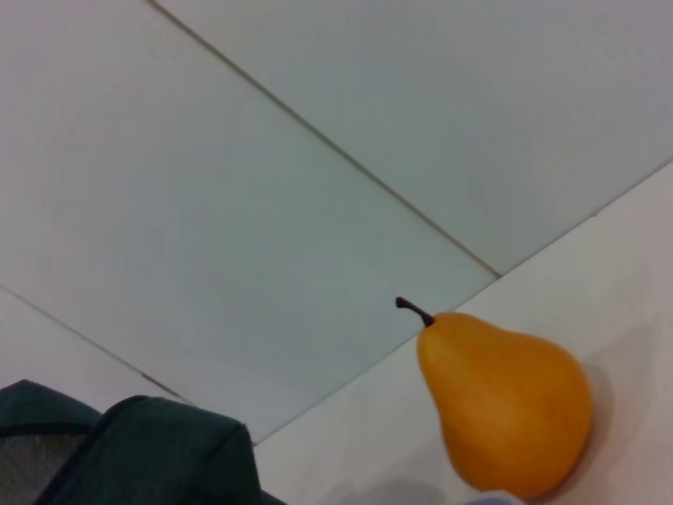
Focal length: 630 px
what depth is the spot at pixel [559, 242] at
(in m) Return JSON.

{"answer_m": 0.451}

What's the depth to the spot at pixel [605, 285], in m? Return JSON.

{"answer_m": 0.389}

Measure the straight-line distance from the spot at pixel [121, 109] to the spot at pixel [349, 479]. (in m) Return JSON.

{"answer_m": 0.330}

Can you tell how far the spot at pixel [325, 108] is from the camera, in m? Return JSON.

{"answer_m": 0.421}

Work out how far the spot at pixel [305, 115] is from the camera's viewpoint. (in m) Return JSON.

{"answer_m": 0.428}

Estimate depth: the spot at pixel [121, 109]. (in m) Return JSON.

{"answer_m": 0.458}

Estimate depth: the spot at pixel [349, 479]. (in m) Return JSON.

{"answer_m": 0.510}

